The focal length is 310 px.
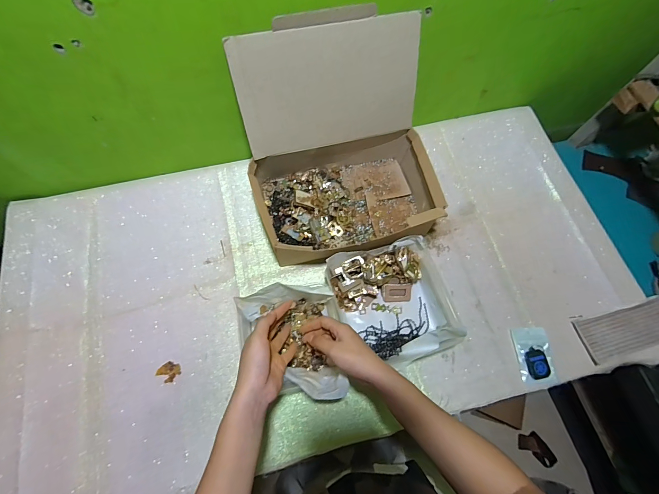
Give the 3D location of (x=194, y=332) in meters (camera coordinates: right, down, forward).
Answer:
(-0.248, 0.156, 0.574)

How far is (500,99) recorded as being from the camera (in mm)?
736

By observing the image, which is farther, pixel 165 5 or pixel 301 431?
pixel 301 431

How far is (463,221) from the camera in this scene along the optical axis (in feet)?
2.183

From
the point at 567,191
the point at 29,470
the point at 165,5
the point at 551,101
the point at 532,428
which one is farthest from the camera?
the point at 532,428

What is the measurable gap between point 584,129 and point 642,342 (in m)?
0.597

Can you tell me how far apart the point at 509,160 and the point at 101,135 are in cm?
84.0

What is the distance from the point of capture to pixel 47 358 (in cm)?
53.7

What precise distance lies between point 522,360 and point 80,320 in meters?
0.810

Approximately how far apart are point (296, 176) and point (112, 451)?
58.9 centimetres

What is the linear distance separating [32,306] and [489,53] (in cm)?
98.0

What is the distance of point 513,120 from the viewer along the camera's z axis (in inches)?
29.36

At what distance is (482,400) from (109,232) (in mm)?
781

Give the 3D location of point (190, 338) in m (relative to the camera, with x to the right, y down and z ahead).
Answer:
(-0.253, 0.168, 0.569)

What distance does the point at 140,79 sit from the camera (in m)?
0.495

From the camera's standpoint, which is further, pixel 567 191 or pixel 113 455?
pixel 567 191

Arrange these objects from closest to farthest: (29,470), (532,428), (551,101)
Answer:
(29,470), (551,101), (532,428)

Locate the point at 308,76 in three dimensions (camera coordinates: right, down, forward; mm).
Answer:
(-36, -282, 518)

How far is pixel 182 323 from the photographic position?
580mm

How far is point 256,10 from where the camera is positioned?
0.436 metres

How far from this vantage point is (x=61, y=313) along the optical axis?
1.866 ft

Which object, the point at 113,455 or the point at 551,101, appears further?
the point at 551,101

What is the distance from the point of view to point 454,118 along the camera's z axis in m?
0.752
